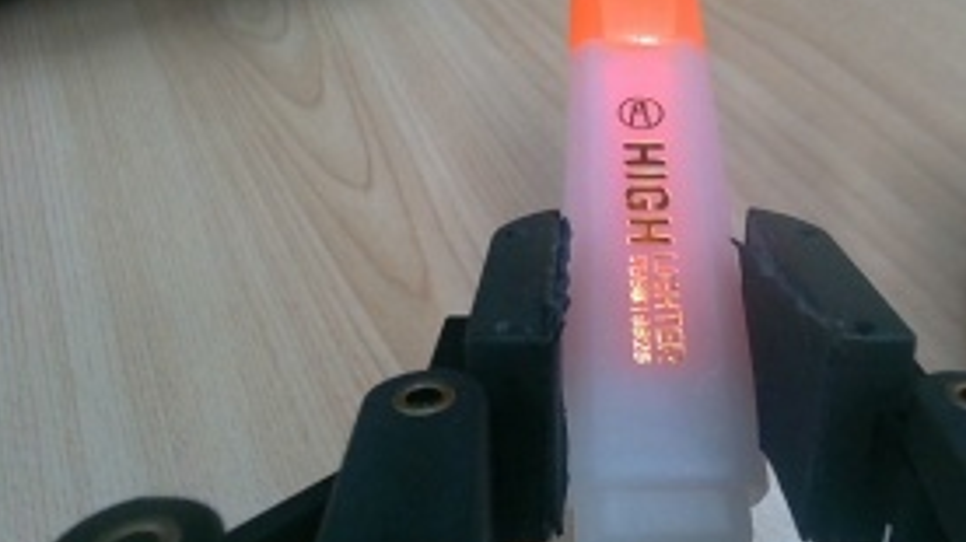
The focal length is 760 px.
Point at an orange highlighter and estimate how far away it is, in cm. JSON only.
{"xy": [656, 358], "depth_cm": 8.4}
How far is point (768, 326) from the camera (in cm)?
8.4
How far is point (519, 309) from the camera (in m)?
0.08
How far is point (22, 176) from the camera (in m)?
0.22
